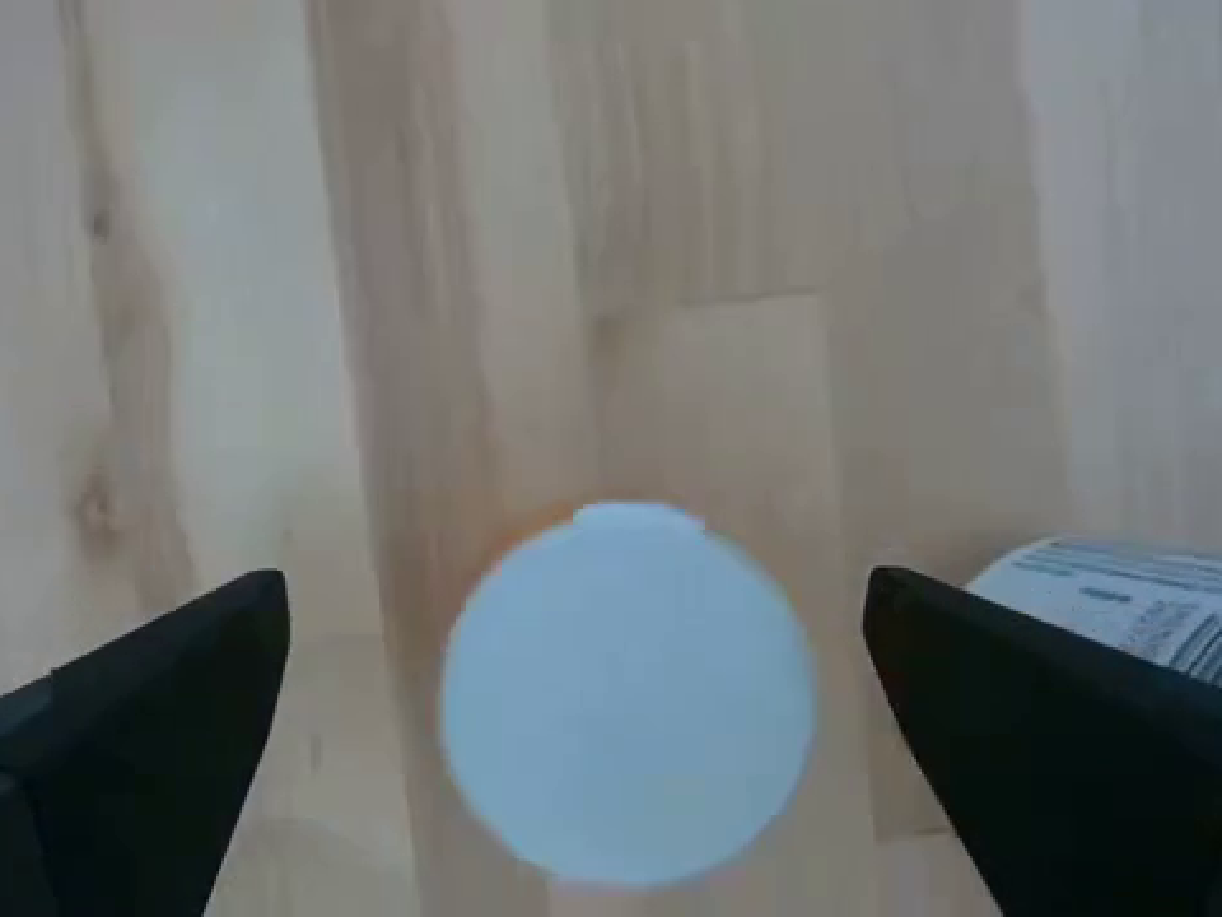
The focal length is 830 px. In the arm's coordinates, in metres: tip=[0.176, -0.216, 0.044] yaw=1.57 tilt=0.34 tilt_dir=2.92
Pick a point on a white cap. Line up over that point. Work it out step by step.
White cap: pixel (630, 704)
Where the gripper would land: (584, 610)
Offset right in the picture: about 0.004 m
Offset up in the picture: about -0.010 m
Picture right, in the arm's axes = (cos(yaw), sin(yaw)) = (cos(1.57), sin(1.57)) = (0.001, 1.000)
Picture up, in the arm's axes = (-sin(yaw), cos(yaw)) = (-1.000, 0.001)
Move = offset right * picture right + offset up * picture up = 0.004 * (0.001, 1.000) + (-0.010) * (-1.000, 0.001) = (0.010, 0.004) m
Goal = tip + move = (0.176, -0.216) + (0.010, 0.004) = (0.186, -0.212) m
Length of the move = sqrt(0.010^2 + 0.004^2) = 0.011 m
Lined up to begin with (within 0.02 m)? 0.011 < 0.02, so yes
